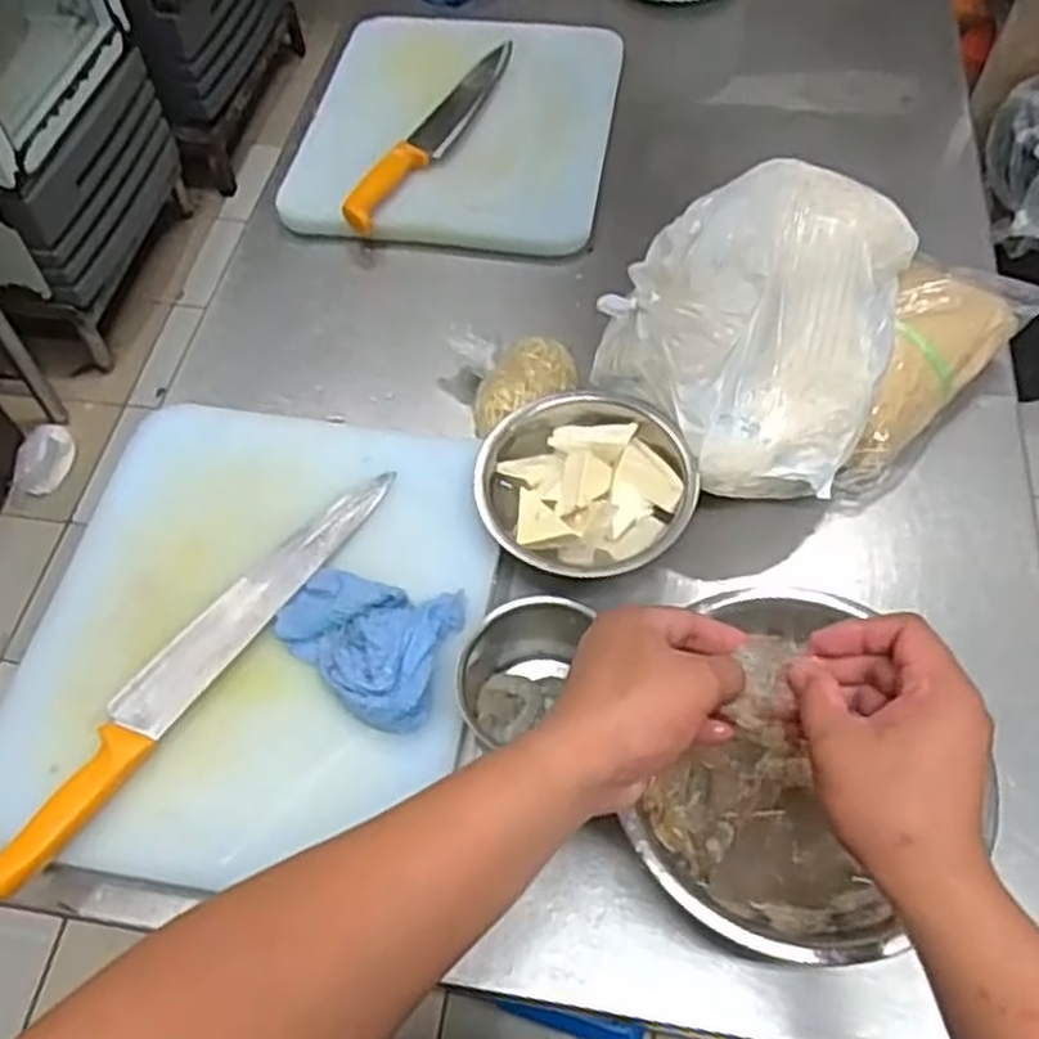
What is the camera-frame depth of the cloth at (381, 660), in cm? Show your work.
Edge pixels: (277, 615), (433, 676)
Actual span across the view ≈ 12.7 cm
Span in the image = sqrt((433 - 277)^2 + (676 - 615)^2) = 168 px
Focal length ≈ 930 px
Distance from the camera = focal length * actual span / span in the image = 930 * 12.7 / 168 = 70.3 cm
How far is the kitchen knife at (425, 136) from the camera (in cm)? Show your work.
Edge pixels: (512, 48), (346, 221)
Actual span across the view ≈ 26.5 cm
Span in the image = sqrt((512 - 346)^2 + (221 - 48)^2) = 240 px
Distance from the camera = focal length * actual span / span in the image = 930 * 26.5 / 240 = 102.7 cm
